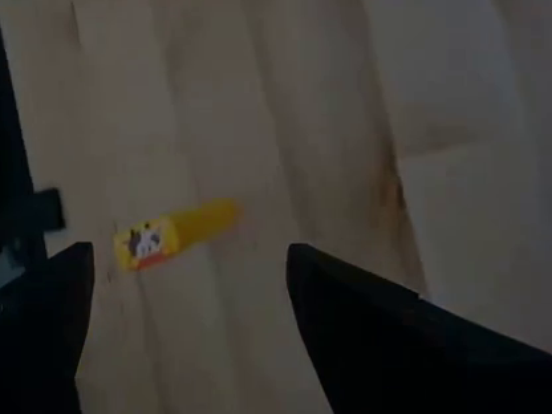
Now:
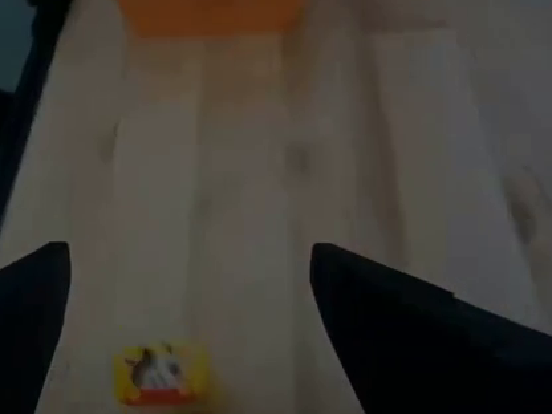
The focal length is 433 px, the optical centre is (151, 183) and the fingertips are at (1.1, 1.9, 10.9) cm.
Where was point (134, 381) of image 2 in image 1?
[132, 253]
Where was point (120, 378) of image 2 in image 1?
[123, 255]
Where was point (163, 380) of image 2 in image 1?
[150, 248]
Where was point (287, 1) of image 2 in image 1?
out of view
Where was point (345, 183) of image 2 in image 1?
out of view
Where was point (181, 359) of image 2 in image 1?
[157, 230]
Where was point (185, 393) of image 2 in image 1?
[167, 252]
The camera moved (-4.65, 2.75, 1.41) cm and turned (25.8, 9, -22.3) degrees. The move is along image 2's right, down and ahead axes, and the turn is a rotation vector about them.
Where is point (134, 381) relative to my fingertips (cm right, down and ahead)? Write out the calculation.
Same point in image 1: (132, 253)
Lens distortion: small
With the camera's turn undone = (132, 253) rotated by (-25.8, -9, 22.3) degrees = (-22, 454)
Parallax in x = -22 − 134 = -156 px
Pixels from centre = -22 − 151 = -173 px
Depth = (focal length × move right − pixels from centre × move ahead) / parallax = (433 × (-4.65) − (-173) × 1.41) / (-156) = (-2013.45 − (-243.93)) / (-156) = -1769.52 / (-156) = 11.3 cm
Right of the camera = (x − centre x) × depth / focal length = (134 − 151) × 11.3 / 433 = -0.4 cm
Down from the camera = (y − centre y) × depth / focal length = (381 − 183) × 11.3 / 433 = 5.2 cm
Offset = (right, down, depth) − fingertips = (-0.4, 5.2, 11.3) − (1.1, 1.9, 10.9) = (-1.5, 3.3, 0.4) cm
Would the fingertips close on that exact spot? no
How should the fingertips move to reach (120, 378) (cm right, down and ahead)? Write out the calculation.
Same point in image 1: (123, 255)
Lens distortion: small
With the camera's turn undone = (123, 255) rotated by (-25.8, -9, 22.3) degrees = (-34, 453)
Parallax in x = -34 − 120 = -154 px
Pixels from centre = -34 − 151 = -185 px
Depth = (focal length × move right − pixels from centre × move ahead) / parallax = (433 × (-4.65) − (-185) × 1.41) / (-154) = (-2013.45 − (-260.85)) / (-154) = -1752.6 / (-154) = 11.4 cm
Right of the camera = (x − centre x) × depth / focal length = (120 − 151) × 11.4 / 433 = -0.8 cm
Down from the camera = (y − centre y) × depth / focal length = (378 − 183) × 11.4 / 433 = 5.1 cm
Offset = (right, down, depth) − fingertips = (-0.8, 5.1, 11.4) − (1.1, 1.9, 10.9) = (-1.9, 3.2, 0.5) cm
Would the fingertips close on that exact spot? no
